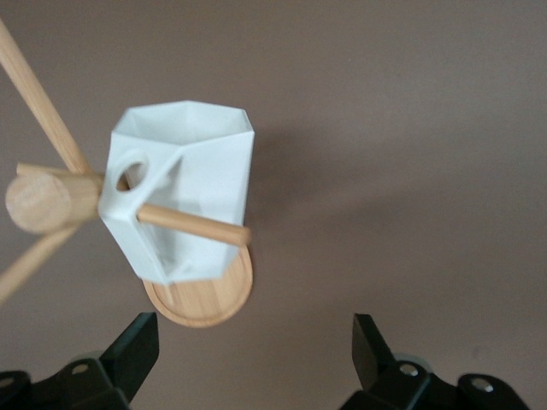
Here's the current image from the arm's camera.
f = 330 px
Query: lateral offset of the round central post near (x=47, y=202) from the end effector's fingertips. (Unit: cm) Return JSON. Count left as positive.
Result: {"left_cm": 8.1}
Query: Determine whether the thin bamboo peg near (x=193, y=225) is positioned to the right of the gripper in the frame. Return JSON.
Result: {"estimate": false}
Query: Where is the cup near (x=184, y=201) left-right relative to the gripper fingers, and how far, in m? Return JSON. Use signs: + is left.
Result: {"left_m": 0.039}
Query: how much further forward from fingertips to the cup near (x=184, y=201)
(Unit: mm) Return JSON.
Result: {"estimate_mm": 17}
